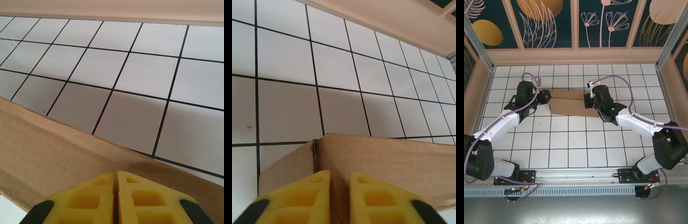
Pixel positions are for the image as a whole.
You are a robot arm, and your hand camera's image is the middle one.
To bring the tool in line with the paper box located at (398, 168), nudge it right.
